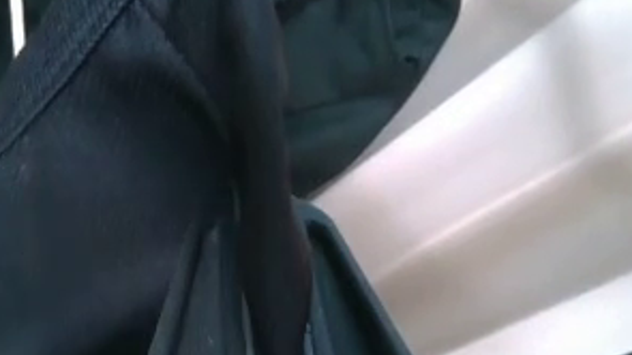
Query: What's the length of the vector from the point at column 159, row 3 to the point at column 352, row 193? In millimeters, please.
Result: 576
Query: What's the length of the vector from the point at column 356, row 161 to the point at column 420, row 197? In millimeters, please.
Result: 71
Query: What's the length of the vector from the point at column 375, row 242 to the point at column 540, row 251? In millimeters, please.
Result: 161
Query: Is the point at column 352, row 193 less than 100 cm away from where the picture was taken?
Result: Yes
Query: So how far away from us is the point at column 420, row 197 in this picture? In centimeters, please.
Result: 66.0
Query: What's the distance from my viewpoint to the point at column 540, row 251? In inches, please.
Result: 22.9
